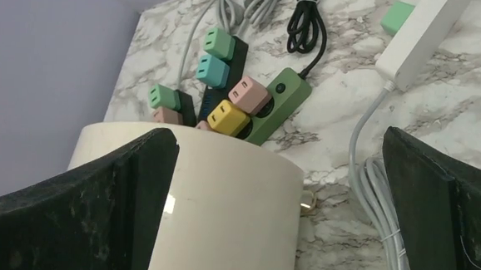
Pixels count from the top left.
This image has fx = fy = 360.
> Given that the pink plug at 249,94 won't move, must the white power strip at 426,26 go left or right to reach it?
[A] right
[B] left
B
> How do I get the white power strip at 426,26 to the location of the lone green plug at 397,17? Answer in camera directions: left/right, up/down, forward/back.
18 mm left; 20 mm up; 52 mm forward
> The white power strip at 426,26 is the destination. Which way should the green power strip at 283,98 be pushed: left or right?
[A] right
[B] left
A
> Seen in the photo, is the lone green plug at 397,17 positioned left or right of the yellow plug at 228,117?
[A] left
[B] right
B
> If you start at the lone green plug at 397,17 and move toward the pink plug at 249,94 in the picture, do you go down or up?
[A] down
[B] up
A
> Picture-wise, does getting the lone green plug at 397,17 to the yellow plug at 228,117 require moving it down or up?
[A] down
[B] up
A
